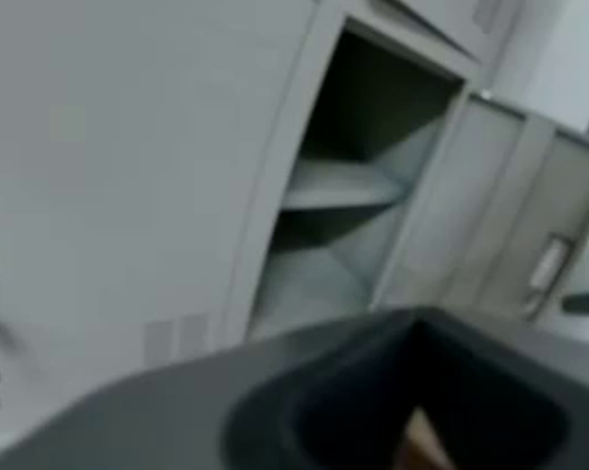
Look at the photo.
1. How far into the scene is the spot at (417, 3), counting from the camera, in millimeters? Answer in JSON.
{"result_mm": 262}
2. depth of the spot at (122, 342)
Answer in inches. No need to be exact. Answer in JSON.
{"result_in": 13}
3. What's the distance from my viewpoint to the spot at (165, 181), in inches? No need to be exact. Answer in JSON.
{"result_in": 11}
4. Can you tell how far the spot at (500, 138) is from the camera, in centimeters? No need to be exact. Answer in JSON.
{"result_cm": 40}
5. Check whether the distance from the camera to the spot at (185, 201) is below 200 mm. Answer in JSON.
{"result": false}
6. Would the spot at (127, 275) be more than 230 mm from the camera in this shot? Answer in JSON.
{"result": true}
